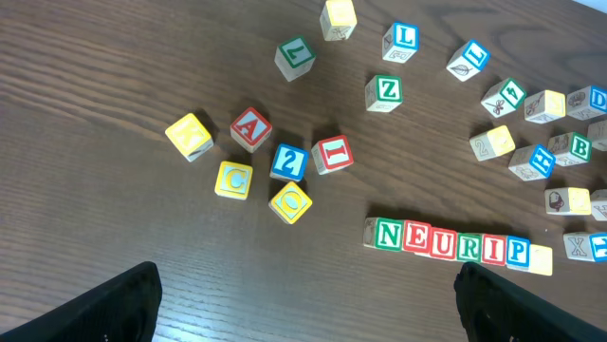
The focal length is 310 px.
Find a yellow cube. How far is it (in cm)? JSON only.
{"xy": [291, 202], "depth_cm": 29.0}
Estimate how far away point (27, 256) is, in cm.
26.5
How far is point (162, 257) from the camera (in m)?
0.29
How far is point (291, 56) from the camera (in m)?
0.31
